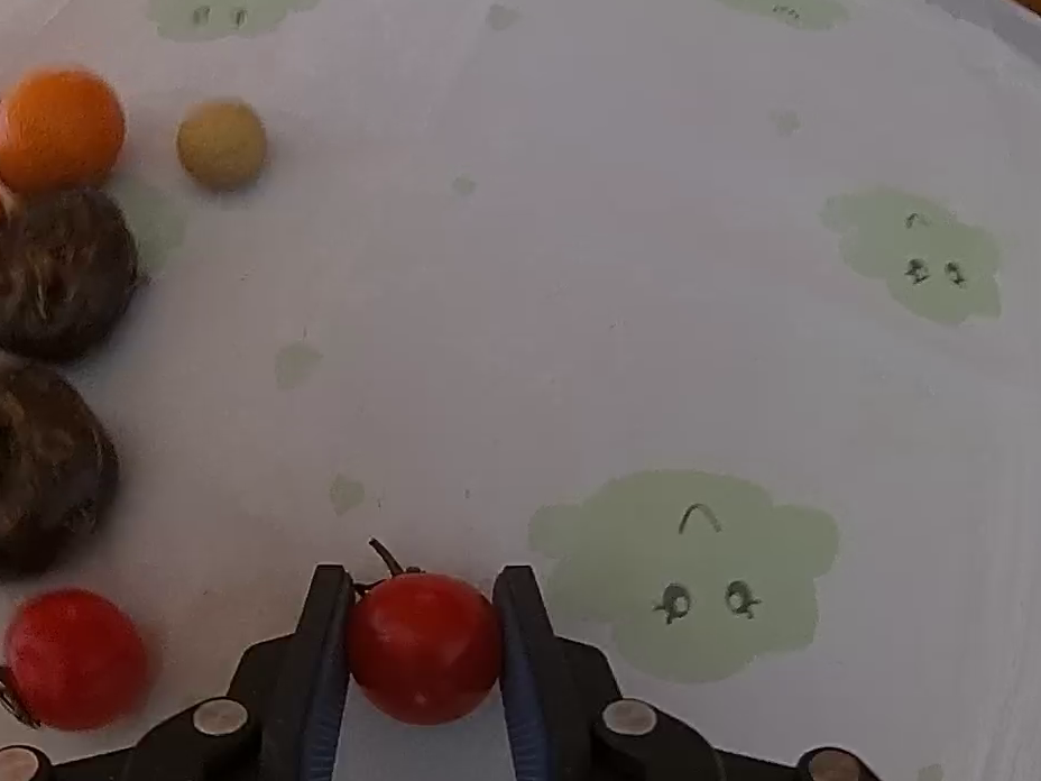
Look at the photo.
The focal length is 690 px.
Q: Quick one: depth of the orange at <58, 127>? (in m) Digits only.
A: 0.147
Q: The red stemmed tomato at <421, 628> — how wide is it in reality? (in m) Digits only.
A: 0.025
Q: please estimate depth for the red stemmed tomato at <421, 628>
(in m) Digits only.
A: 0.100
